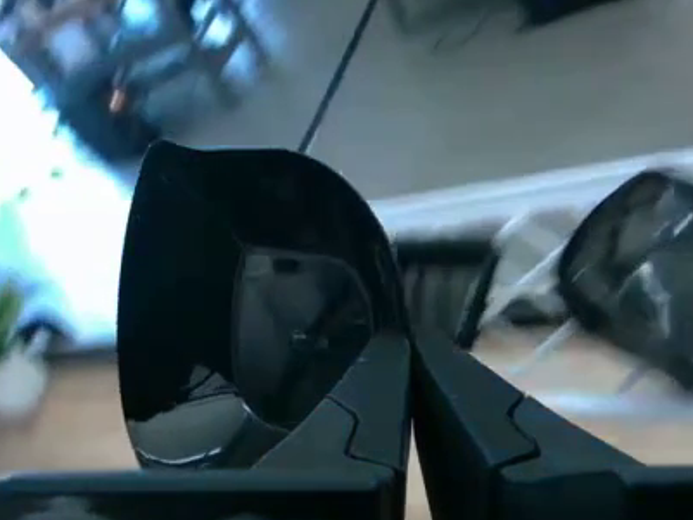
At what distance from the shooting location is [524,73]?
2228 mm

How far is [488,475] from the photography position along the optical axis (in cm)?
6.2

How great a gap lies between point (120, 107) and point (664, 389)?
150.74 inches

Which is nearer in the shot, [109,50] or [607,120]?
[607,120]

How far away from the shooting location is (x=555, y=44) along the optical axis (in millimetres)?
2263

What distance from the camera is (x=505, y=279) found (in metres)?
0.258

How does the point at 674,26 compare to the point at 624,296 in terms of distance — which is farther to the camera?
the point at 674,26

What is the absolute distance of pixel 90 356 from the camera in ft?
2.219

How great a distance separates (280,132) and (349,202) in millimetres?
2875

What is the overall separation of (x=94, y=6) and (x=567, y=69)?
110.14 inches

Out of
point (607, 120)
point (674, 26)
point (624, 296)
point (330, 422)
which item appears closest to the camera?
point (330, 422)

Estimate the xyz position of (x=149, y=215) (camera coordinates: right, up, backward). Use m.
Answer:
(-0.054, 0.012, -0.157)

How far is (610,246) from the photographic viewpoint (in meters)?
0.231

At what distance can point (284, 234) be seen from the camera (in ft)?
0.496

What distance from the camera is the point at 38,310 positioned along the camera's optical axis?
74.4 centimetres

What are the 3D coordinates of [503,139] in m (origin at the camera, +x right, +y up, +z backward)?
(0.566, 0.435, -2.004)

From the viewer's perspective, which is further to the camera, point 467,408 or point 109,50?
point 109,50

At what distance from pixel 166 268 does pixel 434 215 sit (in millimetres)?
200

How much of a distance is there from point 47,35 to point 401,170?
2488 mm

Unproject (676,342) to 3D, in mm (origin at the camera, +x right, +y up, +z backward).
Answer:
(118, -29, -195)

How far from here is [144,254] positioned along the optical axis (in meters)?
0.159

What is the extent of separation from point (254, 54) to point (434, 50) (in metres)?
1.603

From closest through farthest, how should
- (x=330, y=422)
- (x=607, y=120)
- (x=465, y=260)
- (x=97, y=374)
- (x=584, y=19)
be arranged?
1. (x=330, y=422)
2. (x=465, y=260)
3. (x=97, y=374)
4. (x=607, y=120)
5. (x=584, y=19)
